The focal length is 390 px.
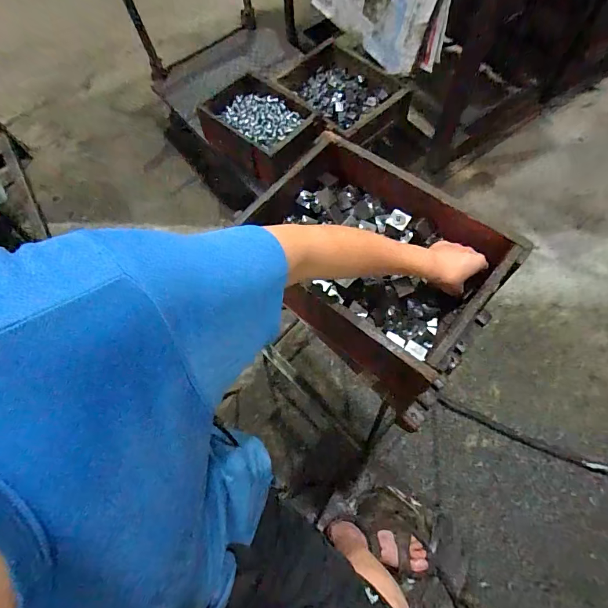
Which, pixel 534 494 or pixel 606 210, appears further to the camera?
pixel 606 210

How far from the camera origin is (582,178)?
5.231 ft

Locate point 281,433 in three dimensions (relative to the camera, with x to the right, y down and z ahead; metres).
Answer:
(-0.072, 0.418, 1.258)

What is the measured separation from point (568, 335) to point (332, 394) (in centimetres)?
82.5

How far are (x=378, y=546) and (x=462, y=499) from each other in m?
0.416

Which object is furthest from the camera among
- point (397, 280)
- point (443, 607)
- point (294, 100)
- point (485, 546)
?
point (294, 100)

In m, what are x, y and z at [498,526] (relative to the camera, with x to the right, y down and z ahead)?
(0.563, 0.644, 1.147)

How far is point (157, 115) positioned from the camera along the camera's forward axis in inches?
68.33

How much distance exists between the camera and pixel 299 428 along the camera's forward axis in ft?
4.130

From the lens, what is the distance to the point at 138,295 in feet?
0.691

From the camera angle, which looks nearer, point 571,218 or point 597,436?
point 597,436

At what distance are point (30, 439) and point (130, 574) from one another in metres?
0.130

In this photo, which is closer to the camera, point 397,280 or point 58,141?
point 397,280

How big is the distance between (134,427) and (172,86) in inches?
69.36

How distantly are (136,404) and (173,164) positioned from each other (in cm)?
172.0

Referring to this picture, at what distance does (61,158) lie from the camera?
1.783m

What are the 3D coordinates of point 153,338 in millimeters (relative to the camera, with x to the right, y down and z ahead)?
(-86, 20, 221)

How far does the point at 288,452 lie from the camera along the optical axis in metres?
1.231

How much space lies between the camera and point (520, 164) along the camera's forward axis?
1.654 m

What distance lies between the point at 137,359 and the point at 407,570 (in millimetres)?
948

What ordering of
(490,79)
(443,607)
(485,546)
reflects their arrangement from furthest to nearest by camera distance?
1. (490,79)
2. (485,546)
3. (443,607)

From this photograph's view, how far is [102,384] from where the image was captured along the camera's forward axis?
0.198m

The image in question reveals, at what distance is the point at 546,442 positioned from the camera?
121.0 cm
